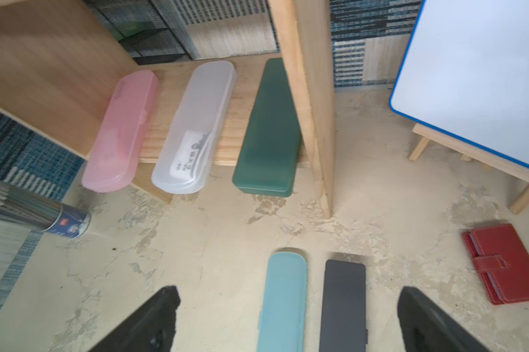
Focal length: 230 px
Operator: Given the gripper's current pointing direction, how far ahead of the fingertips is the opaque dark green case @ (269, 126)? (in cm)
Robot: 23.4 cm
Operator: Measured only along the gripper's pointing direction, how far away from the fingertips is the frosted case @ (195, 126)? (in cm)
Robot: 26.7 cm
Operator: Does the end effector need a leftward or rightward shift to align with the frosted case @ (195, 126)?
Robot: left
Operator: The opaque dark green case @ (269, 126) - right of the hand or not? Write 1 for yes and 0 for no.
Robot: 0
